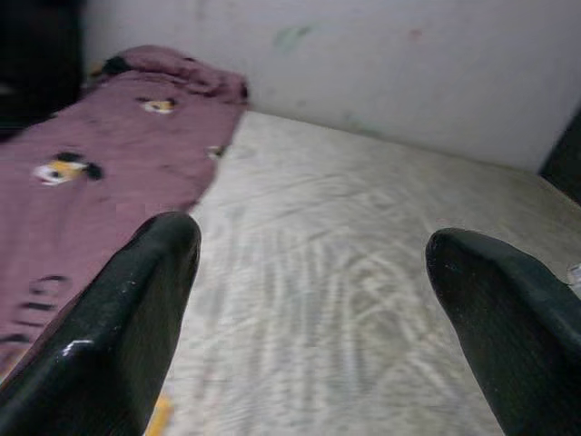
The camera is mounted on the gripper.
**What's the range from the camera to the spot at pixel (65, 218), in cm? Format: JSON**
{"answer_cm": 60}

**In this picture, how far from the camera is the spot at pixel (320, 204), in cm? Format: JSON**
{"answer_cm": 87}

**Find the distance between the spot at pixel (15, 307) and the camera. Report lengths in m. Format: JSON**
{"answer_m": 0.44}

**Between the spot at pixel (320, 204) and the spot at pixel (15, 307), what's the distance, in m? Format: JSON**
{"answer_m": 0.60}

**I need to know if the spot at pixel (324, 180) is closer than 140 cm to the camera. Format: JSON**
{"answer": true}

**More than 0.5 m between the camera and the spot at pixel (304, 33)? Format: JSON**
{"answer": true}

